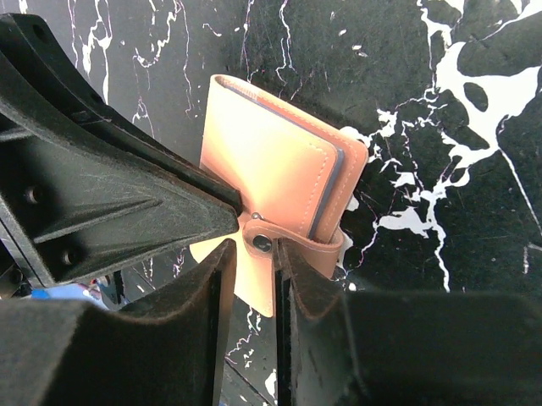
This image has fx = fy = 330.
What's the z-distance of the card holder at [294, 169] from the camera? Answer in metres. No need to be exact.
Around 0.13 m.

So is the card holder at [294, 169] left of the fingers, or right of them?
Right.

